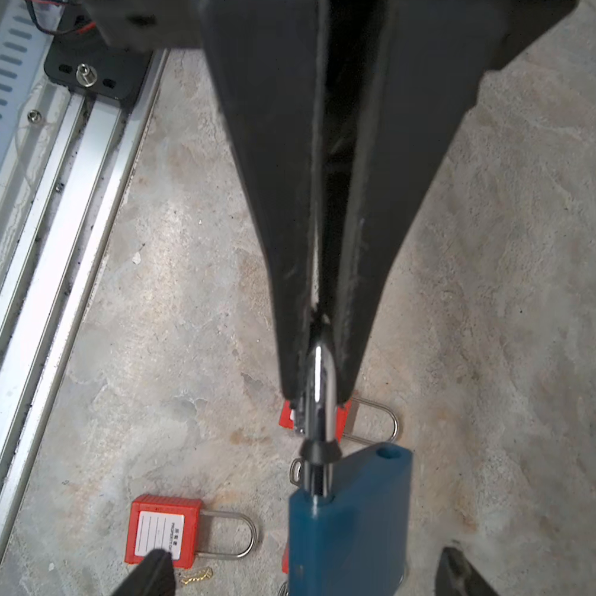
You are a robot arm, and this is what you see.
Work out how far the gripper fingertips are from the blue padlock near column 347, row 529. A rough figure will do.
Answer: 2 cm
